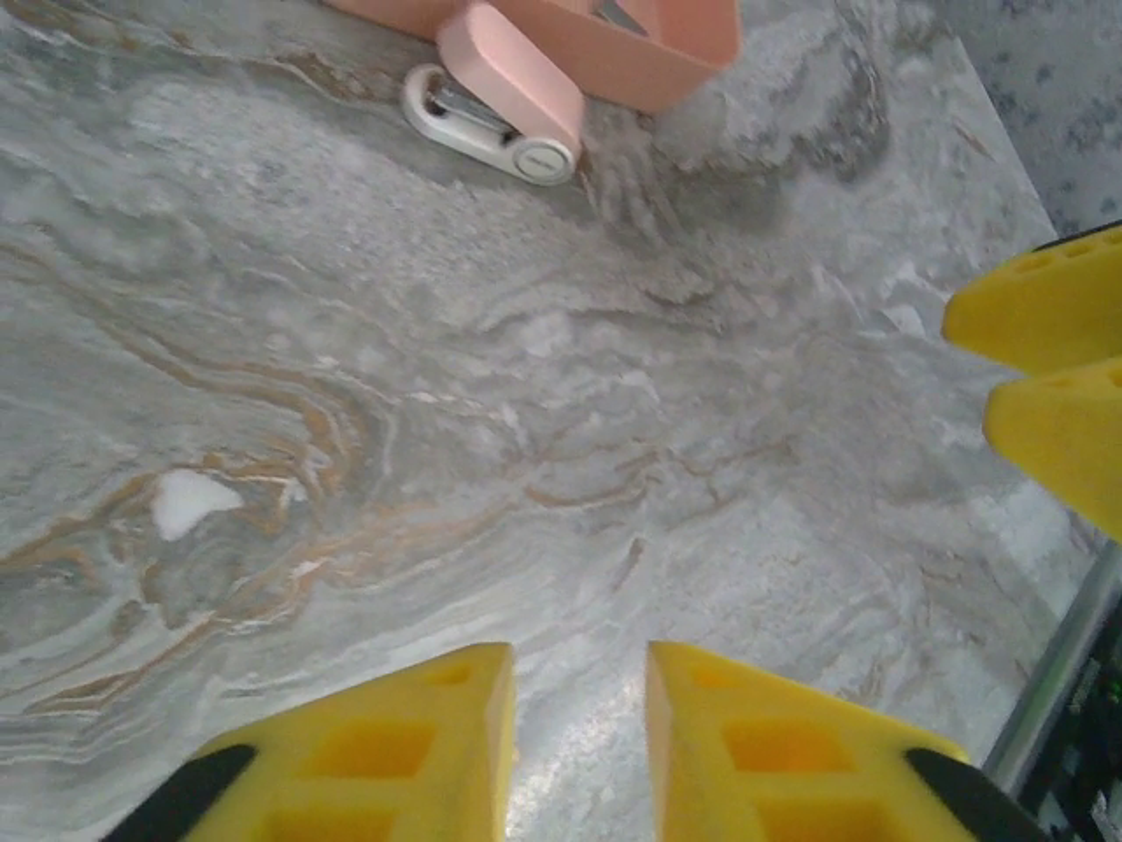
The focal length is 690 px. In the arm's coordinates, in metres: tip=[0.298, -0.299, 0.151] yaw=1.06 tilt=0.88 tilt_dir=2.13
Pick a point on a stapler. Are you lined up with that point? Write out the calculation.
Stapler: at (500, 104)
Spot straight below the gripper: (356, 654)
Offset right in the picture: about 0.025 m
Offset up in the picture: about 0.182 m
Picture right, in the arm's axes = (cos(yaw), sin(yaw)) = (cos(1.06), sin(1.06)) = (0.489, 0.872)
Picture up, in the arm's axes = (-sin(yaw), cos(yaw)) = (-0.872, 0.489)
Move = offset right * picture right + offset up * picture up = 0.025 * (0.489, 0.872) + 0.182 * (-0.872, 0.489) = (-0.146, 0.111) m
New position = tip + move = (0.298, -0.299) + (-0.146, 0.111) = (0.152, -0.188) m
Distance to move = sqrt((-0.146)^2 + 0.111^2) = 0.183 m
Lined up (within 0.02 m)? 0.183 >= 0.02, so no
